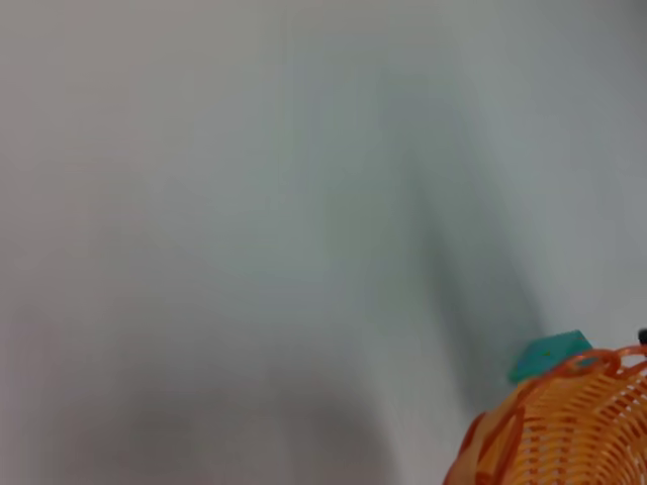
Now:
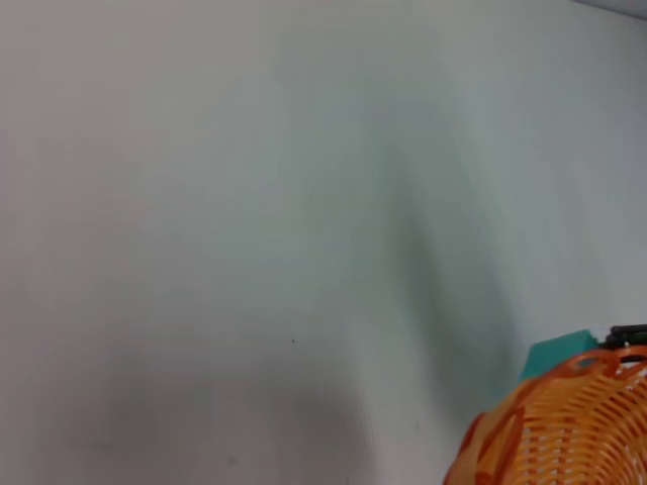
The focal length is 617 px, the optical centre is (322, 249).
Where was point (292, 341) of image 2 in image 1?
[298, 356]
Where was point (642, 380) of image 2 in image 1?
[643, 380]
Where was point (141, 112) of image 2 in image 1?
[138, 145]
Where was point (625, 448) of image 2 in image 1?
[627, 447]
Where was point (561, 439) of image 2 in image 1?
[562, 438]
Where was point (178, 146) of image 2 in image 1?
[176, 174]
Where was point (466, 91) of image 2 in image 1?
[463, 93]
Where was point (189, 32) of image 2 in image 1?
[181, 62]
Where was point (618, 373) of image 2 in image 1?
[619, 373]
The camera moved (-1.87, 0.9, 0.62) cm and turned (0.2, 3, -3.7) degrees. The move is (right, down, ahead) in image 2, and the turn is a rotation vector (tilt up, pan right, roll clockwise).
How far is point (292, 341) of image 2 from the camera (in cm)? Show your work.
Same point in image 1: (298, 356)
Lens distortion: small
Without the rotation = (298, 356) rotated by (-0.2, -3, 3.7) degrees = (259, 356)
Parallax in x = 259 - 292 = -33 px
Pixels from centre = 259 - 322 = -63 px
Depth = (focal length * move right - pixels from centre * move ahead) / parallax = (617 * (-1.87) - (-63) * 0.62) / (-33) = (-1153.79 - (-39.06)) / (-33) = -1114.73 / (-33) = 33.8 cm
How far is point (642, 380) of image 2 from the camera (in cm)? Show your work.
Same point in image 1: (643, 380)
Lens distortion: small
Without the rotation = (643, 380) rotated by (-0.2, -3, 3.7) degrees = (594, 398)
Parallax in x = 594 - 642 = -48 px
Pixels from centre = 594 - 322 = 272 px
Depth = (focal length * move right - pixels from centre * move ahead) / parallax = (617 * (-1.87) - 272 * 0.62) / (-48) = (-1153.79 - 168.64) / (-48) = -1322.43 / (-48) = 27.6 cm
